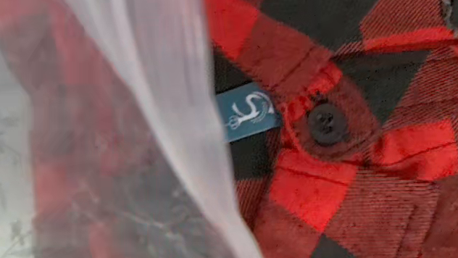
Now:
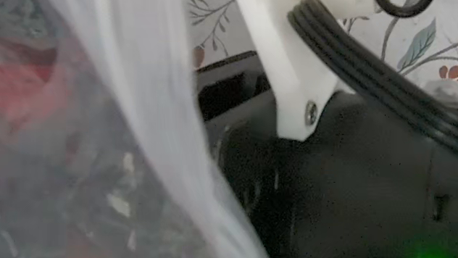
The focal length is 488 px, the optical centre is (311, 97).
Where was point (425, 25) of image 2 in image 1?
out of view
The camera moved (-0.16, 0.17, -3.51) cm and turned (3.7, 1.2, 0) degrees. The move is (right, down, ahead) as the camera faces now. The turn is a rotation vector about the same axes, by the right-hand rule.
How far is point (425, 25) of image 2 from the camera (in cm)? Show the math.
Same point in image 1: out of view, so can't triangulate
Depth by eye: about 23.4 cm
